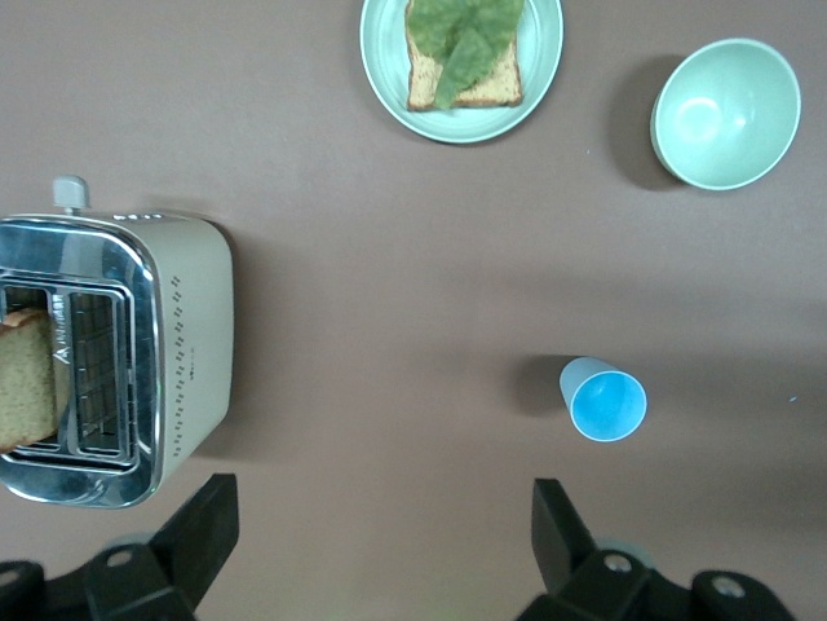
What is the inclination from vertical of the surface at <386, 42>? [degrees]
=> 87
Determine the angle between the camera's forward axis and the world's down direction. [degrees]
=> 12
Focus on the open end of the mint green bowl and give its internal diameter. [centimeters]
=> 12.5
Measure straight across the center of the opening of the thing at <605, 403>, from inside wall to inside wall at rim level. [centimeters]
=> 6.7
